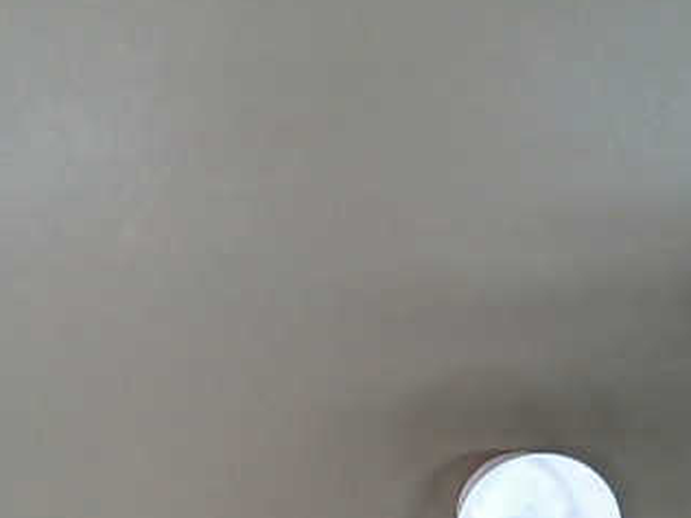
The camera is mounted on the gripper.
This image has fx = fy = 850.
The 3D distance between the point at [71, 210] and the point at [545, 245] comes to 34.3 centimetres.
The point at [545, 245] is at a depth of 63.6 centimetres.
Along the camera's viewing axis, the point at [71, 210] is 59.3 centimetres out.
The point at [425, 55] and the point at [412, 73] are 1.5 centimetres apart.
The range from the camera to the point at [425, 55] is 61.5 centimetres.
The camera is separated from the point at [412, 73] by 61.5 centimetres.
